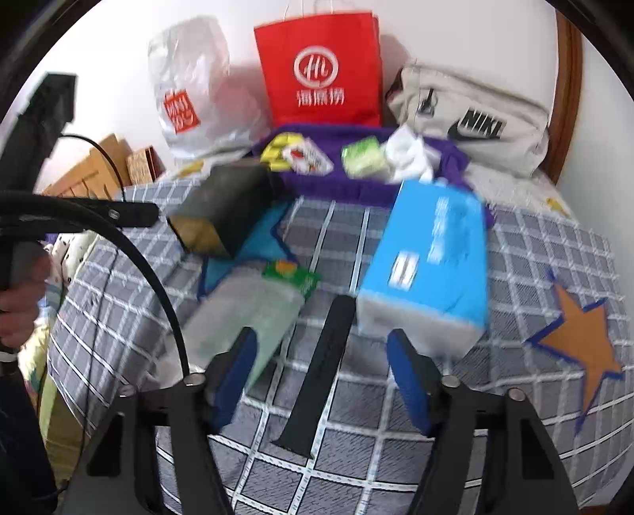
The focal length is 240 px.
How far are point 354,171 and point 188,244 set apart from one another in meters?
0.222

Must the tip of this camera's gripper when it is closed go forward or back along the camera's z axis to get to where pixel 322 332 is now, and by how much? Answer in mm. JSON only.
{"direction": "forward", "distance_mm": 60}

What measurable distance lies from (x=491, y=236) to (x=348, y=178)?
0.612 feet

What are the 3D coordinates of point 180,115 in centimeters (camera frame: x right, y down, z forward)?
(-29.2, -31.6, 36.3)

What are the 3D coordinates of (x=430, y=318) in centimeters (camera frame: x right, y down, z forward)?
(6.5, 3.0, 13.6)

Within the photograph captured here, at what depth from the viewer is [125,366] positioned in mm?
174

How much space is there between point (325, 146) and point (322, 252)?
0.264 m

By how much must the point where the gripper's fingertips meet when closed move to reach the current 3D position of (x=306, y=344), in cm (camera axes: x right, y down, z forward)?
(-1.3, 2.3, 5.7)

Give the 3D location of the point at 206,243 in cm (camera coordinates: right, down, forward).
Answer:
(-12.7, -2.8, 24.3)

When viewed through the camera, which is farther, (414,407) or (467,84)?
(467,84)

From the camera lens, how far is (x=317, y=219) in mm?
281

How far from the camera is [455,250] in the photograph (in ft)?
0.517

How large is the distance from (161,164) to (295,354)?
0.906m

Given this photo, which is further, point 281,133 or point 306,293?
point 281,133

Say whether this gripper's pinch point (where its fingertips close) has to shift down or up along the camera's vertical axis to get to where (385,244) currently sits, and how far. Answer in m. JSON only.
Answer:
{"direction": "up", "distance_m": 0.054}

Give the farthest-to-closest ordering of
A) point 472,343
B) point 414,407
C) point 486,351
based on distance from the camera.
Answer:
point 486,351 → point 472,343 → point 414,407

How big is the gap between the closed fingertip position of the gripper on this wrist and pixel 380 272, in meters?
0.057

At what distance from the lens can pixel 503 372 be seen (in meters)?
0.140

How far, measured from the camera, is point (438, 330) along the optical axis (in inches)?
5.57

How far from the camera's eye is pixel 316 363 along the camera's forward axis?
176 mm

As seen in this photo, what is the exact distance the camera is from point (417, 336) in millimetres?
157

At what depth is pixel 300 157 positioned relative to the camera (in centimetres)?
32.7

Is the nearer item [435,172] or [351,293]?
[351,293]

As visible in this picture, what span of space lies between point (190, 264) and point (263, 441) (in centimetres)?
21.0

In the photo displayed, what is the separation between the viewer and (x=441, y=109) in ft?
1.087

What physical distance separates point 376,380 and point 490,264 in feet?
0.563

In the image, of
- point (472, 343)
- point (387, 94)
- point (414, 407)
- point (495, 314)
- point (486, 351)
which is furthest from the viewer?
point (387, 94)
